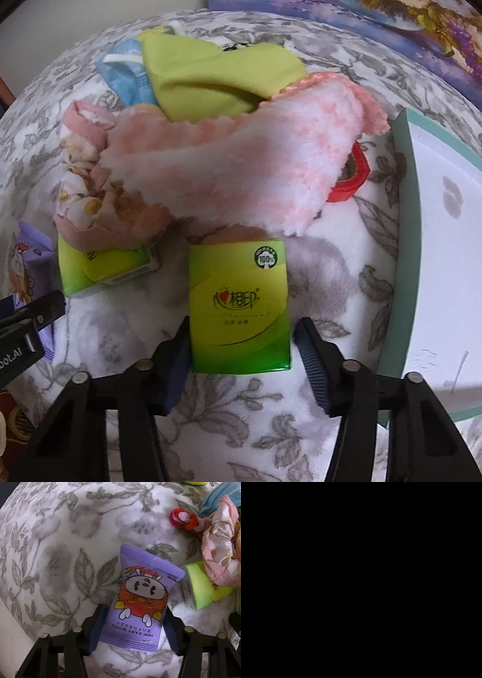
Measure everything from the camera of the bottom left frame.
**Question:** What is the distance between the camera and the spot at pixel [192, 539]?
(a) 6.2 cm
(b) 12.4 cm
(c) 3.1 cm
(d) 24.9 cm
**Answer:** b

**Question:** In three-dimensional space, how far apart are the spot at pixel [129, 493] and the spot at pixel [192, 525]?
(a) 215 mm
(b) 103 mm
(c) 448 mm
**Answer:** b

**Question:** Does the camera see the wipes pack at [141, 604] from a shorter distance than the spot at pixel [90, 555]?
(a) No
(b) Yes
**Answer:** b

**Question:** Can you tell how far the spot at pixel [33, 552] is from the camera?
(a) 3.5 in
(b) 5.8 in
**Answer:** b

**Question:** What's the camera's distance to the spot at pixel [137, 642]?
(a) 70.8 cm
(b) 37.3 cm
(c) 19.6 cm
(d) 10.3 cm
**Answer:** d

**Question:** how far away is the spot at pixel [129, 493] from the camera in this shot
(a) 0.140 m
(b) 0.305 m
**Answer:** a

